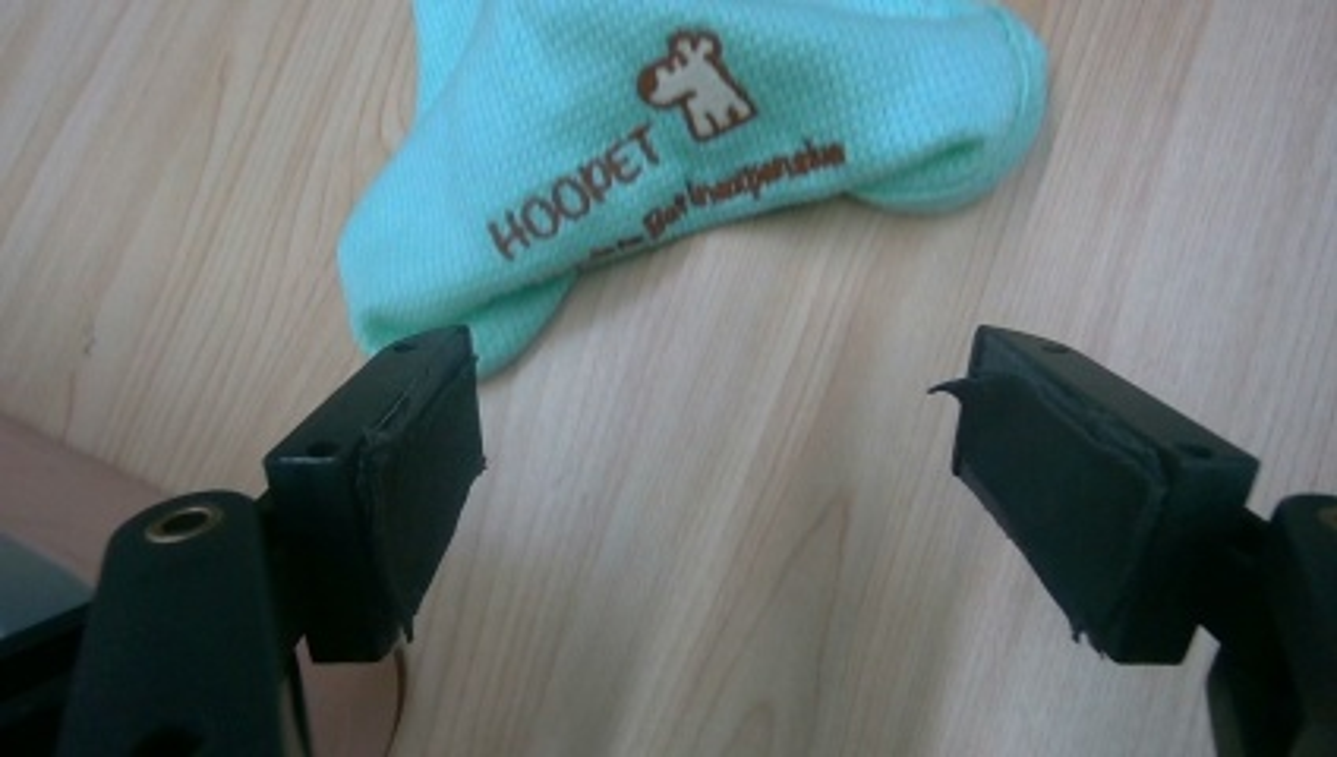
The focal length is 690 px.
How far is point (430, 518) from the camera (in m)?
0.09
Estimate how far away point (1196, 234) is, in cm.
14.6
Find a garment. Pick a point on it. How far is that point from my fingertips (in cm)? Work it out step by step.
Where the fingertips would meet: at (699, 349), depth ≈ 10.8 cm
Garment: at (695, 162), depth ≈ 15.7 cm
Ahead = object depth - fingertip depth = 15.7 - 10.8 = 4.9 cm
Right of the fingertips ≈ 0.1 cm
Down from the fingertips ≈ -4.5 cm
Total distance = √(ahead² + right² + down²) = √(4.9² + 0.1² + (-4.5)²) = 6.7 cm
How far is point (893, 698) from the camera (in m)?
0.14
